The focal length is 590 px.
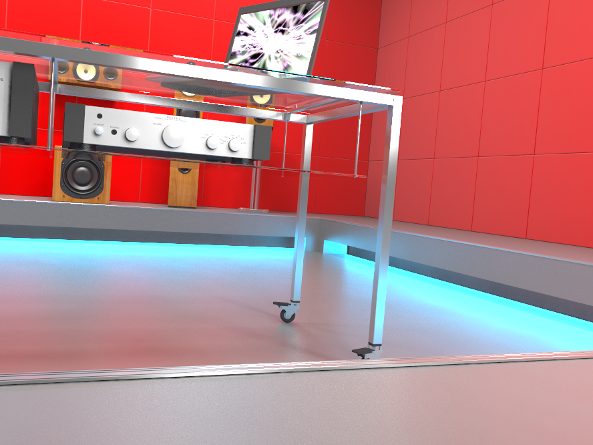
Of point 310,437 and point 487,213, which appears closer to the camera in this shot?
point 310,437

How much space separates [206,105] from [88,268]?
1325mm

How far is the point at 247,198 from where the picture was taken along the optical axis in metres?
4.96

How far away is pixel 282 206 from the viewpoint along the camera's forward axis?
5087 millimetres

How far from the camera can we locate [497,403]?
0.55m

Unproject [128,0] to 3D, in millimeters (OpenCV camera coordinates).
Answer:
(-1275, -1685, 4484)

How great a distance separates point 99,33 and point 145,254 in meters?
1.97

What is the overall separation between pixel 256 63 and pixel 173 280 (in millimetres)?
1216

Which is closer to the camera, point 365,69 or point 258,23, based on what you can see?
point 258,23

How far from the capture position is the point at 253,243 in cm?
439

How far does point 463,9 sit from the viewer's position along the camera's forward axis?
13.8 ft

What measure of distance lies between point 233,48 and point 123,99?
1.18ft

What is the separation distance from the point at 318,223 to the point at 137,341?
2856 mm

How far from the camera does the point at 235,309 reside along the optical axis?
2094 millimetres

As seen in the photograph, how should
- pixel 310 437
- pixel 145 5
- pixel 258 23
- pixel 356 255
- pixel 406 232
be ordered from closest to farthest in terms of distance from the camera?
pixel 310 437, pixel 258 23, pixel 406 232, pixel 356 255, pixel 145 5

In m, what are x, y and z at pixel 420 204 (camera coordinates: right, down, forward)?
(0.95, -0.14, 4.58)

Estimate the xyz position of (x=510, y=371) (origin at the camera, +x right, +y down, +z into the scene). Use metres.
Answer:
(0.24, 0.16, 0.66)

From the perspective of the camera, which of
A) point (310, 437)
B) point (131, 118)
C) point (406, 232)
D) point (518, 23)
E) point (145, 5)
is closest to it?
point (310, 437)

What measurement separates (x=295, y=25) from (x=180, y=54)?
3249 millimetres

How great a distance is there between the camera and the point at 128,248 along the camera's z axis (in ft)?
12.0

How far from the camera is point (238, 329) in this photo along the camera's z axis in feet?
5.88

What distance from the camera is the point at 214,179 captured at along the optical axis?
15.9 ft

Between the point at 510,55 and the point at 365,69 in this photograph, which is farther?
the point at 365,69
